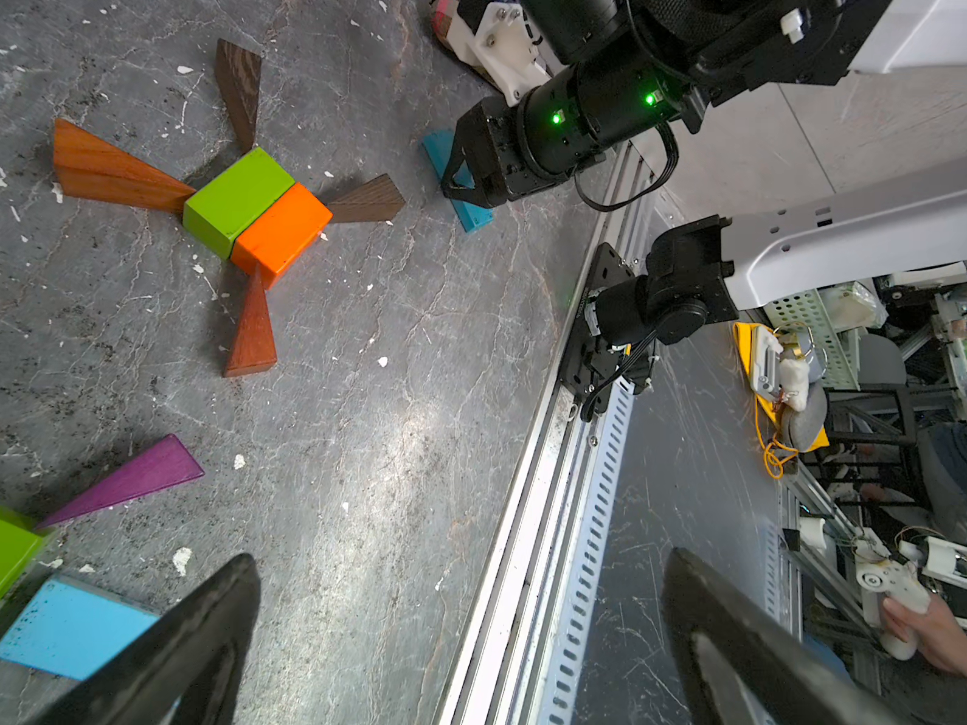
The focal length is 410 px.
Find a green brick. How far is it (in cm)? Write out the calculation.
Pixel: (238, 196)
Edges: (199, 239), (270, 156)
Span in pixels = sqrt((270 - 199)**2 + (239 - 156)**2) = 109 px
True span ~ 6.5 cm
Distance from the camera = focal length * true span / span in pixels = 410 * 6.5 / 109 = 24.4 cm
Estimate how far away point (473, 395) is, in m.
0.349
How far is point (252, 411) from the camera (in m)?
0.250
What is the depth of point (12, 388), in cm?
19.4
